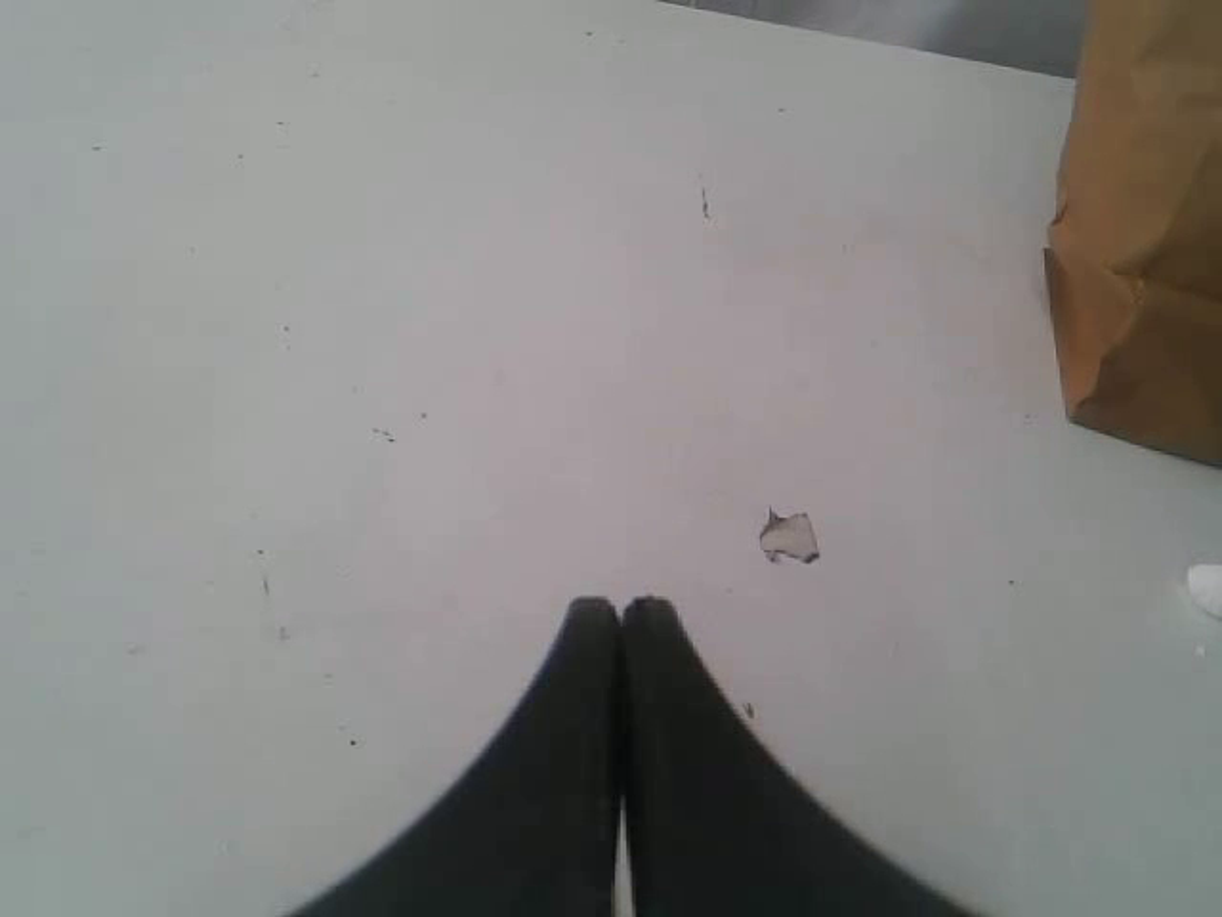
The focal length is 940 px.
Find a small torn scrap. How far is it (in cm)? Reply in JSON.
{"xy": [787, 537], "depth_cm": 31.8}
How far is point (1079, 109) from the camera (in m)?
0.418
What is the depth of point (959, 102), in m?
0.623
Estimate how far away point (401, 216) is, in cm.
41.8
